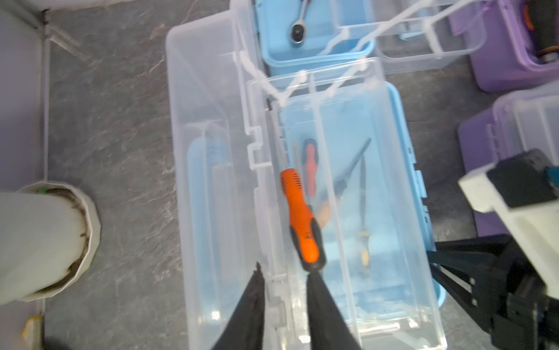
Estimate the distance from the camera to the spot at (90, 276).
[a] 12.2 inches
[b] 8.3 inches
[a] 12.2 inches
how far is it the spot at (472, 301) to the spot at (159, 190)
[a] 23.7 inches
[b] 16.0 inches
[b] 16.0 inches
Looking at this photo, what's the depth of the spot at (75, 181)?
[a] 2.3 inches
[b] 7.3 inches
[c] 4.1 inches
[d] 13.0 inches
[d] 13.0 inches
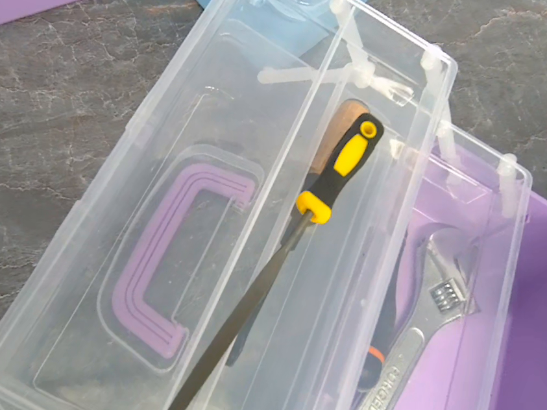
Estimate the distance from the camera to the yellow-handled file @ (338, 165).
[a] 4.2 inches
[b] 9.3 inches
[b] 9.3 inches
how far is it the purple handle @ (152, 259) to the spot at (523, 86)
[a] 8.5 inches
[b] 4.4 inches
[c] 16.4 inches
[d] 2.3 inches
[c] 16.4 inches
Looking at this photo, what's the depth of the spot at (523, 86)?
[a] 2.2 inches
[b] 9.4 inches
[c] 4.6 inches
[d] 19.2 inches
[d] 19.2 inches
